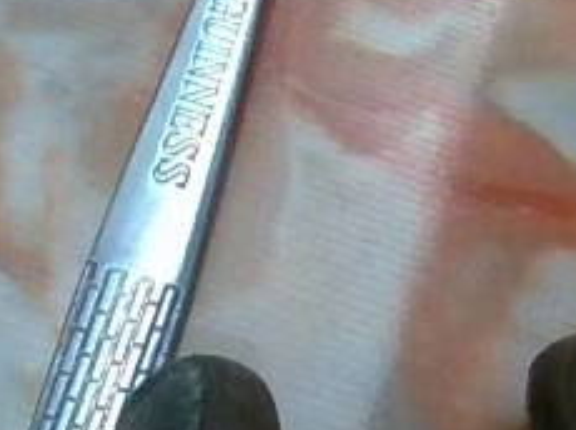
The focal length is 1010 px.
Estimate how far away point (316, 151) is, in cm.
12.3
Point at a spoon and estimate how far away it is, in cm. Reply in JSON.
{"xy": [184, 141], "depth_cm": 11.9}
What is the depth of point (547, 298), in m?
0.122
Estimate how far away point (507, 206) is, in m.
0.126
